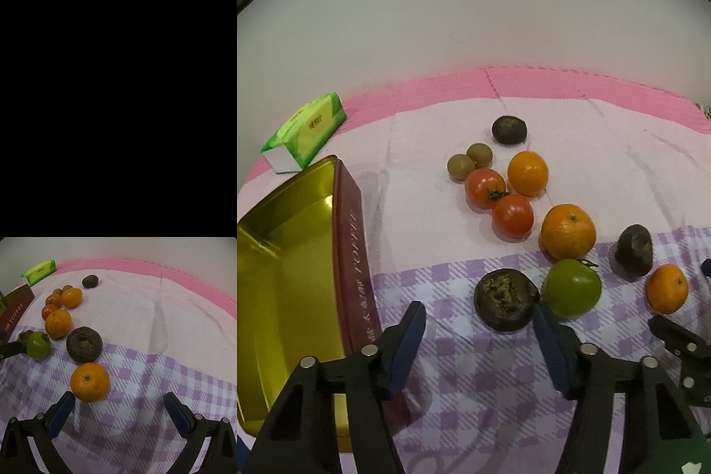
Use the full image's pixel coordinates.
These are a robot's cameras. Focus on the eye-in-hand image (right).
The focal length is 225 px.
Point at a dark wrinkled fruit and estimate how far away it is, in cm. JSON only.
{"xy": [504, 298], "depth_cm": 12.9}
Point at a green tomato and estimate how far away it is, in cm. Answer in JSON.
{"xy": [572, 287], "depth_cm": 12.1}
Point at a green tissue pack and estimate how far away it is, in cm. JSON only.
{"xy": [306, 131], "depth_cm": 21.9}
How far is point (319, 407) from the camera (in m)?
0.044
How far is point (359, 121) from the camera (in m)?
0.281
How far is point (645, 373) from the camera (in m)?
0.054
